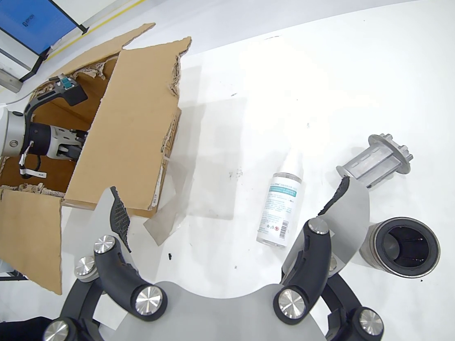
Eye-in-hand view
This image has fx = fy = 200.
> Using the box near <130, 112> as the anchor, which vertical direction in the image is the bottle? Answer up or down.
down
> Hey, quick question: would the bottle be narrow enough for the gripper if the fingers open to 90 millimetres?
yes
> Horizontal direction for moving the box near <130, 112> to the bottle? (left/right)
right
